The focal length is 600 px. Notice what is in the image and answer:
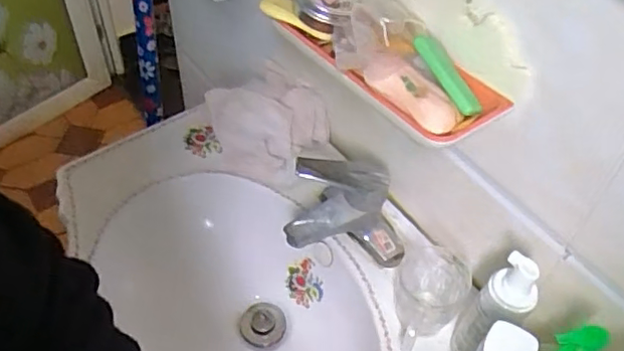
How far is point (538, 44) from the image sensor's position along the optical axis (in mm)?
472

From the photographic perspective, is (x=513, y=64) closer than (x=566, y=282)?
Yes

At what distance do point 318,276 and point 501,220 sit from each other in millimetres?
251

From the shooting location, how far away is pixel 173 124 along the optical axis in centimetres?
84.5

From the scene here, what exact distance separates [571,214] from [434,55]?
0.181 m

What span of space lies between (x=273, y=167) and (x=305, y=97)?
0.342ft

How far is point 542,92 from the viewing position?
48.8 cm

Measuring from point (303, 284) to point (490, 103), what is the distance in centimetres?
36.0

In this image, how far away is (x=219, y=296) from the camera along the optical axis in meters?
0.777

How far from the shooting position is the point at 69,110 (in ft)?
5.953

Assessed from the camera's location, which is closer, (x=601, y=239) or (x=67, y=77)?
(x=601, y=239)

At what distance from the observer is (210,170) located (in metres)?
0.799

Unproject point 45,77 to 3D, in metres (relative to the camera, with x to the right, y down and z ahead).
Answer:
(-0.790, -0.288, 1.759)

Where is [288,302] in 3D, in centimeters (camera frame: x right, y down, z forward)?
(-3.1, 16.6, 77.4)

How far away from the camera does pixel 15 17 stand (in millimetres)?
1570

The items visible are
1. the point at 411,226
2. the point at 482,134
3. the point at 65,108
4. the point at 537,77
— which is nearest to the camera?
the point at 537,77

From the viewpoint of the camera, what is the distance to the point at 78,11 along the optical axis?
5.896 feet

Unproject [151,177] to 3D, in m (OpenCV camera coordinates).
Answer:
(-0.217, 0.003, 0.798)

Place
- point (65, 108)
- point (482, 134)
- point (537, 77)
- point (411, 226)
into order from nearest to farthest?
1. point (537, 77)
2. point (482, 134)
3. point (411, 226)
4. point (65, 108)

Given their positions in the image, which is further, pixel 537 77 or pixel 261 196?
pixel 261 196

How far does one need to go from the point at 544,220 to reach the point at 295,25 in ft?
1.005

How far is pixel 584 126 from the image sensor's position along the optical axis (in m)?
0.473

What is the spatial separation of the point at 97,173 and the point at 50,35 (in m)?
1.094
